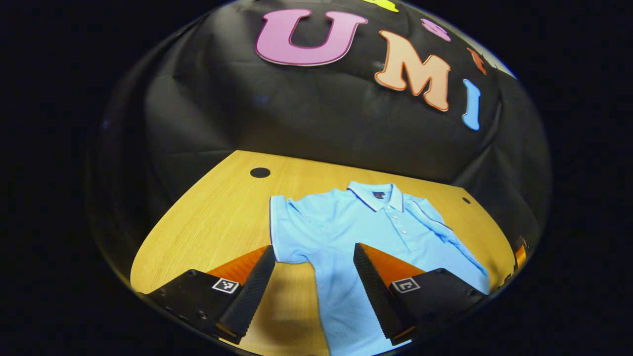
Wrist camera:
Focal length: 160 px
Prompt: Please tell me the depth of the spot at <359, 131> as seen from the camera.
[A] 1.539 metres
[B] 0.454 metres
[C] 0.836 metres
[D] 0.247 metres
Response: [B]

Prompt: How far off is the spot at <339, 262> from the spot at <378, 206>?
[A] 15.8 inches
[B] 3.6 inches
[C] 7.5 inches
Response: [C]

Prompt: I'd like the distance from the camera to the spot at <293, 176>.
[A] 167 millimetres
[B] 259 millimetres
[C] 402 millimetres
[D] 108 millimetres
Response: [C]

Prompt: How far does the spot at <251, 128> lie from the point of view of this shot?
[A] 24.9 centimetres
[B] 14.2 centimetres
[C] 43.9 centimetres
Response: [C]

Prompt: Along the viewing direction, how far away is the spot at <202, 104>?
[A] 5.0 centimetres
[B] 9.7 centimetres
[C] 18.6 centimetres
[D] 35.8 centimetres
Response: [D]

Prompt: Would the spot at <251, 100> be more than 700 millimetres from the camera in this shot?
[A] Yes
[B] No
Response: [B]

